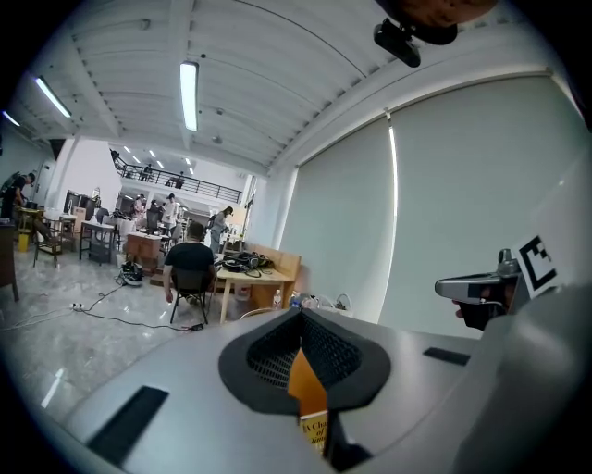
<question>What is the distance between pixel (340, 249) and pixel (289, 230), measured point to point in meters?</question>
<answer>1.01</answer>
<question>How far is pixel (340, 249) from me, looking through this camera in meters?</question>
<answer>1.31</answer>
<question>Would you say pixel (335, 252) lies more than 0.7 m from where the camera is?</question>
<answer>yes</answer>
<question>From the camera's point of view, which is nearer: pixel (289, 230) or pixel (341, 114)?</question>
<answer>pixel (341, 114)</answer>
